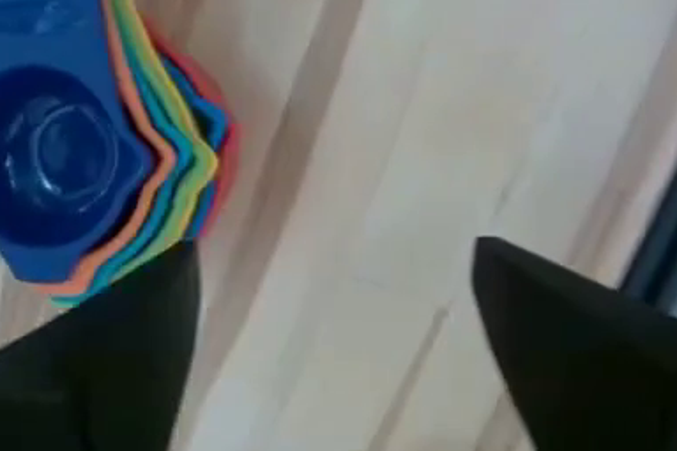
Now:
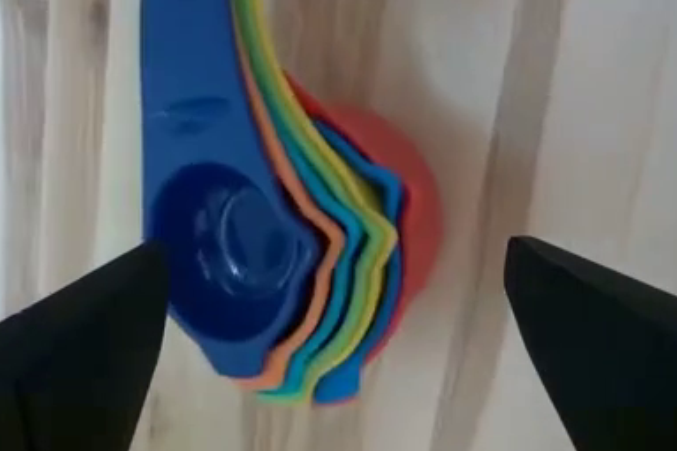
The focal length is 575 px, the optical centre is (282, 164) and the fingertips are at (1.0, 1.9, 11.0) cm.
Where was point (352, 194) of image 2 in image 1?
[185, 122]
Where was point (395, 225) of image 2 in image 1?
[217, 155]
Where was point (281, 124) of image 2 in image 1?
[129, 45]
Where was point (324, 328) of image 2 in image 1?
[139, 239]
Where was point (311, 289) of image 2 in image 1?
[135, 202]
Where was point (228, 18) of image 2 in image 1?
out of view
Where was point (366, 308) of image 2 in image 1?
[179, 225]
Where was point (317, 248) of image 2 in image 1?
[149, 165]
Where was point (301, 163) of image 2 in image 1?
[143, 85]
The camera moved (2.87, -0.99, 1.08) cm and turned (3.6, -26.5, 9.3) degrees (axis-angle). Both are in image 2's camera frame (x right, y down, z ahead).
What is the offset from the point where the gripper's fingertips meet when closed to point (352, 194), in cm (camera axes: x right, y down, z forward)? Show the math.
Same point in image 1: (185, 122)
Lens distortion: small
Without the rotation = (185, 122) rotated by (-3.6, 26.5, -9.3) degrees = (453, 152)
Shift in x = 453 - 352 = 101 px
Pixels from centre = 453 - 282 = 171 px
Depth = (focal length × move right - pixels from centre × move ahead) / shift = (575 × 2.87 - 171 × 1.08) / 101 = (1650.25 - 184.68) / 101 = 1465.57 / 101 = 14.5 cm
Right of the camera = (x - centre x) × depth / focal length = (352 - 282) × 14.5 / 575 = 1.8 cm
Down from the camera = (y - centre y) × depth / focal length = (194 - 164) × 14.5 / 575 = 0.8 cm
Offset = (right, down, depth) - fingertips = (1.8, 0.8, 14.5) - (1.0, 1.9, 11.0) = (0.8, -1.1, 3.5) cm
Between the fingers? no
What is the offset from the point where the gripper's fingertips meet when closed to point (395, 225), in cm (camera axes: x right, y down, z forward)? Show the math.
Same point in image 1: (217, 155)
Lens distortion: small
Without the rotation = (217, 155) rotated by (-3.6, 26.5, -9.3) degrees = (493, 181)
Shift in x = 493 - 395 = 98 px
Pixels from centre = 493 - 282 = 211 px
Depth = (focal length × move right - pixels from centre × move ahead) / shift = (575 × 2.87 - 211 × 1.08) / 98 = (1650.25 - 227.88) / 98 = 1422.37 / 98 = 14.5 cm
Right of the camera = (x - centre x) × depth / focal length = (395 - 282) × 14.5 / 575 = 2.8 cm
Down from the camera = (y - centre y) × depth / focal length = (225 - 164) × 14.5 / 575 = 1.5 cm
Offset = (right, down, depth) - fingertips = (2.8, 1.5, 14.5) - (1.0, 1.9, 11.0) = (1.8, -0.4, 3.5) cm
Between the fingers? no
